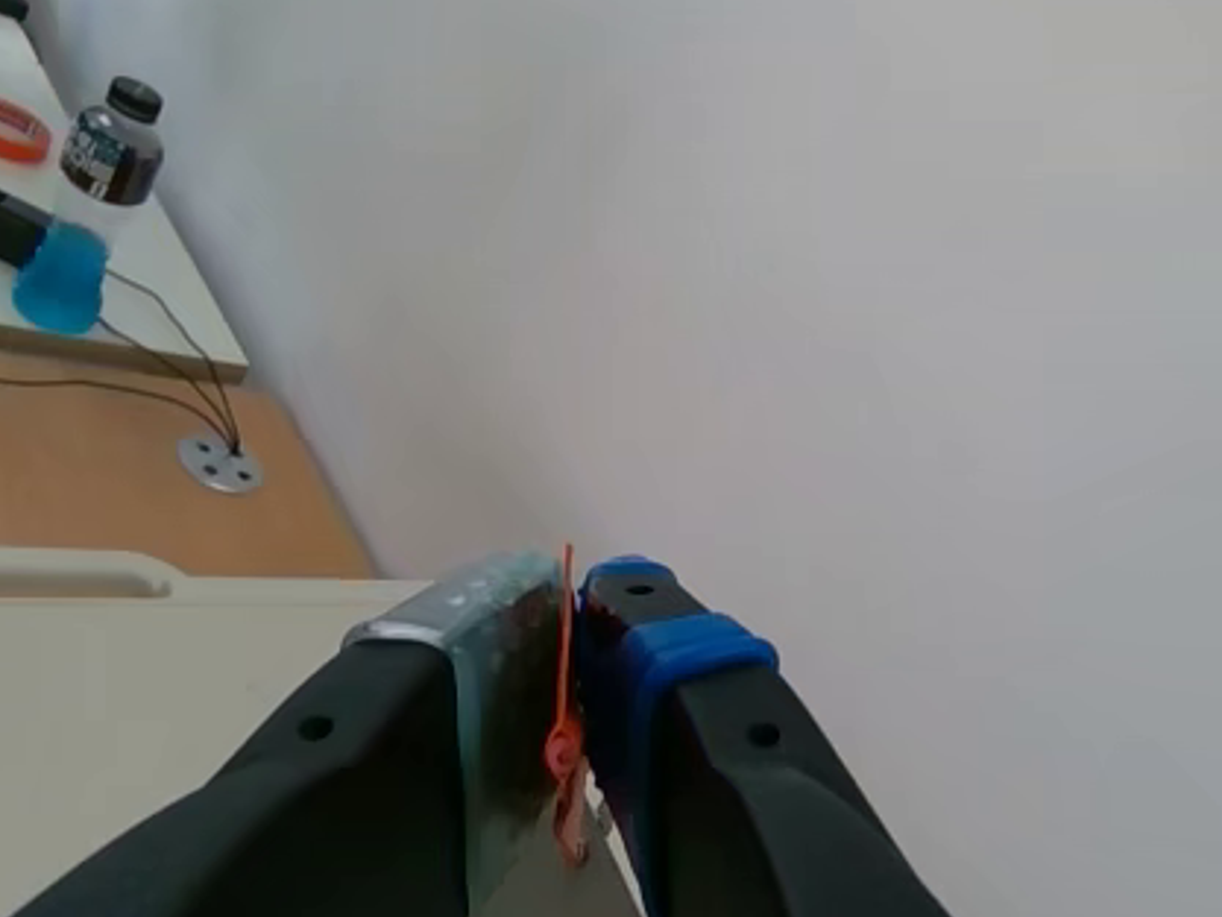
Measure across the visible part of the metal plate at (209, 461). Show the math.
True span ≈ 7.1 cm
Edges: (179, 446), (259, 482)
Apparent span = √((259 − 179)² + (482 − 446)²) = 88 px
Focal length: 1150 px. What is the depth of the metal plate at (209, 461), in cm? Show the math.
Distance = focal length × true span ÷ apparent span = 1150 × 7.1 ÷ 88 = 92.8 cm
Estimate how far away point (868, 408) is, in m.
0.705
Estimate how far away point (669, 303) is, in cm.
80.2
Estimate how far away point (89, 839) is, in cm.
42.8
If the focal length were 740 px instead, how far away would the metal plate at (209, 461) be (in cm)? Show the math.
Distance = focal length × true span ÷ apparent span = 740 × 7.1 ÷ 88 = 59.7 cm
